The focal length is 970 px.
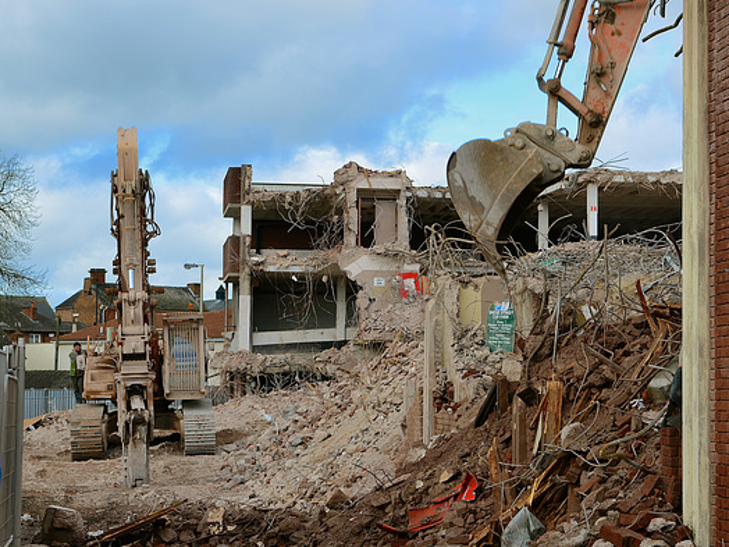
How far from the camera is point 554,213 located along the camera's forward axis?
39.5 meters

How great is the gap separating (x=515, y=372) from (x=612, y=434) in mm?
3344

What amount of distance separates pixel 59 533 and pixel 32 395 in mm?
30287

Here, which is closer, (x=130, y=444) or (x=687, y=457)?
(x=687, y=457)

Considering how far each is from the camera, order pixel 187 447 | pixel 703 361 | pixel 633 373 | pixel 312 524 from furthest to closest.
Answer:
pixel 187 447 > pixel 312 524 > pixel 633 373 > pixel 703 361

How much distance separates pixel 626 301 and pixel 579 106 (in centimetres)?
385

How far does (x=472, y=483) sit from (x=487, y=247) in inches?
132

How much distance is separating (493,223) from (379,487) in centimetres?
559

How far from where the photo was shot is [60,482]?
18332 mm

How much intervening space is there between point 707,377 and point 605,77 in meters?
2.46

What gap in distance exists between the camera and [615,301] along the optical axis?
12.2m

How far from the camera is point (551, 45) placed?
7532mm

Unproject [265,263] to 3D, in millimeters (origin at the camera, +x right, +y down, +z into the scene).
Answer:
(-3649, -358, 35779)

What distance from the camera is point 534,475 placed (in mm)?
8822

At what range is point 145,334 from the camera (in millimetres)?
18815

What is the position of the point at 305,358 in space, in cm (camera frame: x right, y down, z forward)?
(-213, 306, 3513)

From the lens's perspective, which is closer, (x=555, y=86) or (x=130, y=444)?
(x=555, y=86)

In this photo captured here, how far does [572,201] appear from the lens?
122 ft

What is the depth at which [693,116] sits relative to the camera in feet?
23.1

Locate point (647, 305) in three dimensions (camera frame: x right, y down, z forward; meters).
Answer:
(2.87, 0.32, 9.84)

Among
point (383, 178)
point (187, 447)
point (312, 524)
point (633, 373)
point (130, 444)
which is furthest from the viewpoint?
point (383, 178)

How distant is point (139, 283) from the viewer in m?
19.0
